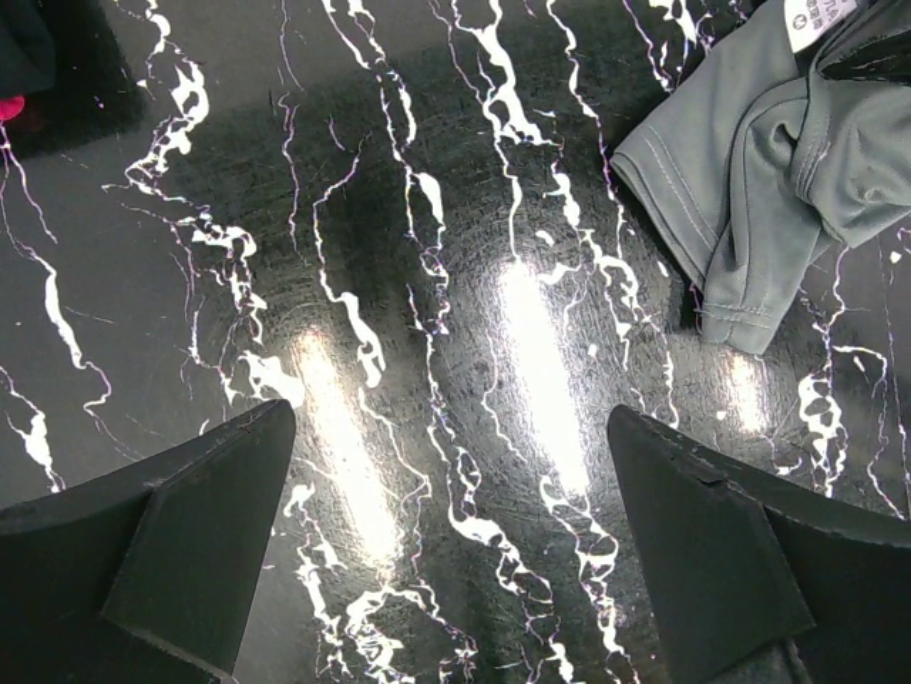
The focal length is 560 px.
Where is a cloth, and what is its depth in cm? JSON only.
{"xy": [770, 163], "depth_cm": 28.6}
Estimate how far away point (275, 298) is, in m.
0.29
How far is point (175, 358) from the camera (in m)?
0.29
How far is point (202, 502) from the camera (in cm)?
9.7
